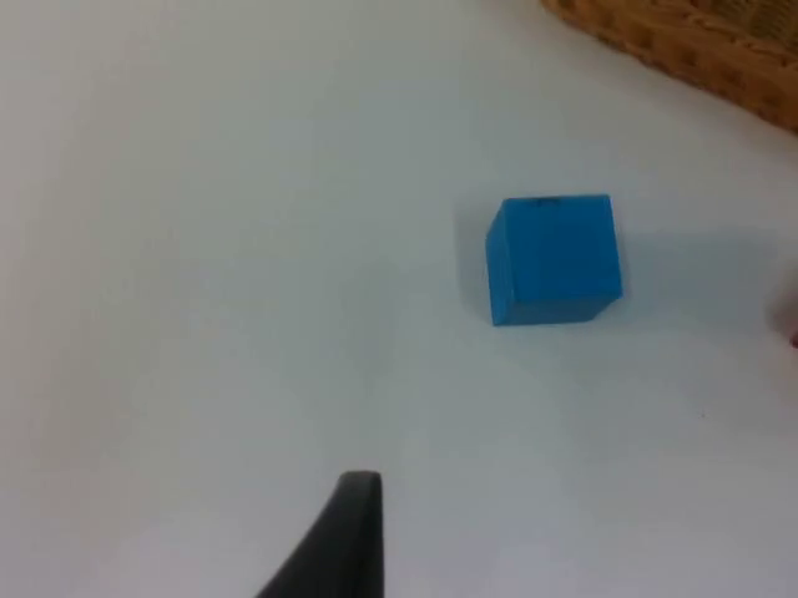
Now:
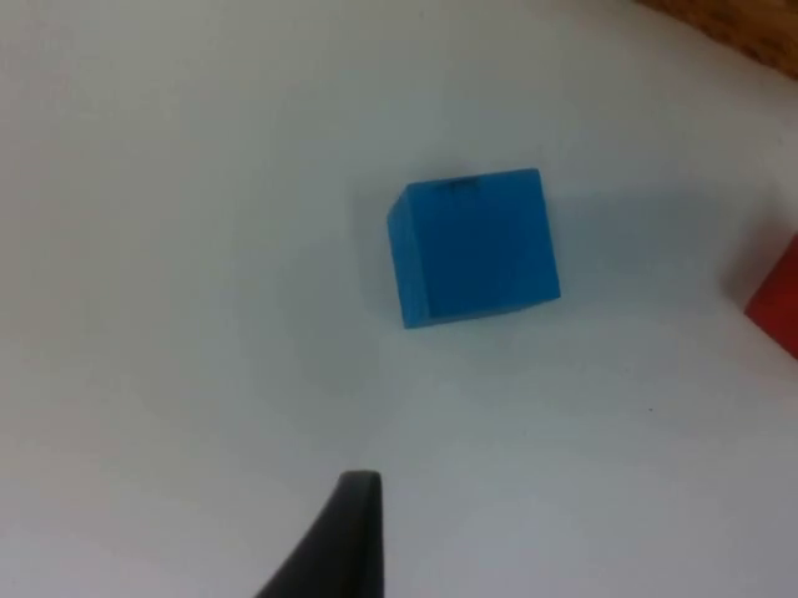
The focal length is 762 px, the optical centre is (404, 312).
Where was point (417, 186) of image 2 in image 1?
[511, 200]
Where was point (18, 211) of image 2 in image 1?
[208, 208]
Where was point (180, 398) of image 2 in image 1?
[310, 358]
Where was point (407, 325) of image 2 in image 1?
[495, 323]
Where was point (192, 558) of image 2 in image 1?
[307, 485]
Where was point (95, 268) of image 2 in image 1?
[258, 255]
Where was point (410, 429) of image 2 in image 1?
[491, 405]
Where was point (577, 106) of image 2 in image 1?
[647, 164]
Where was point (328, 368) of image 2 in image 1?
[428, 348]
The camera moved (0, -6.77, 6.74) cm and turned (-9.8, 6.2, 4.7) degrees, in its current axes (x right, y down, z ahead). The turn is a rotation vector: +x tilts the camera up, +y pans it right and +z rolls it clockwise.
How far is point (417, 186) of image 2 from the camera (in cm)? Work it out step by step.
Same point in image 1: (511, 200)
Lens distortion: small
Without the rotation = (511, 200) rotated by (9.8, -6.2, -4.7) degrees = (415, 58)
Shift in y = 58 - 186 = -128 px
Pixels from centre = 58 - 312 = -254 px
Depth = (focal length * move down - pixels from centre * move ahead) / shift = (762 * (-6.77) - (-254) * 6.74) / (-128) = (-5158.74 - (-1711.96)) / (-128) = -3446.78 / (-128) = 26.9 cm
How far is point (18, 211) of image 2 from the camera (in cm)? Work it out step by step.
Same point in image 1: (208, 208)
Lens distortion: small
Without the rotation = (208, 208) rotated by (9.8, -6.2, -4.7) degrees = (93, 86)
Shift in y = 86 - 211 = -125 px
Pixels from centre = 86 - 312 = -226 px
Depth = (focal length * move down - pixels from centre * move ahead) / shift = (762 * (-6.77) - (-226) * 6.74) / (-125) = (-5158.74 - (-1523.24)) / (-125) = -3635.5 / (-125) = 29.1 cm
